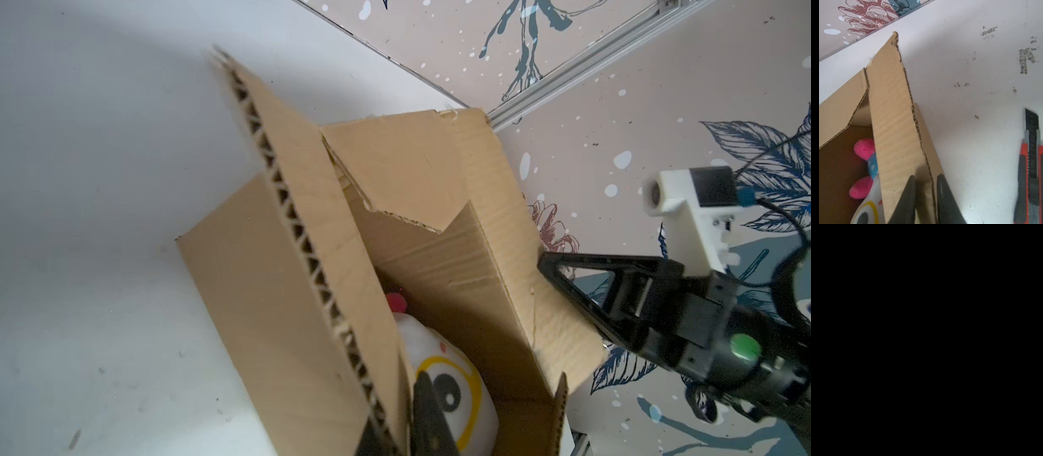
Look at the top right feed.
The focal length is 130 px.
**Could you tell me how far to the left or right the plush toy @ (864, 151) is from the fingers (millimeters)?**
Just about 112 mm left.

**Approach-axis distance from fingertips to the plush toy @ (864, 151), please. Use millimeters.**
Still 119 mm.

